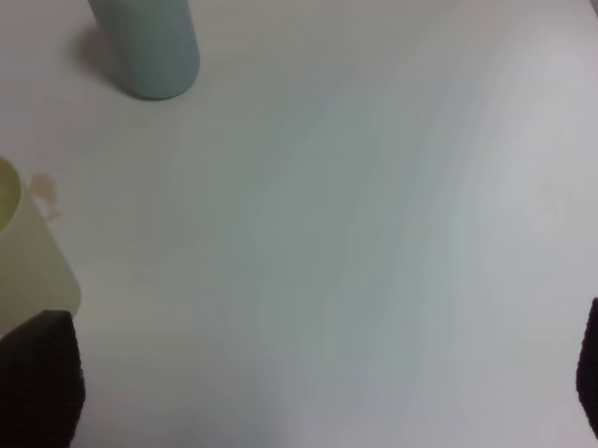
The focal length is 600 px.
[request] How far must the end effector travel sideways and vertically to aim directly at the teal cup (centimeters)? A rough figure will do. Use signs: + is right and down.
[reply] (-12, -3)
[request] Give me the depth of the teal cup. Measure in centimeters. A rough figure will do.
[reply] 41
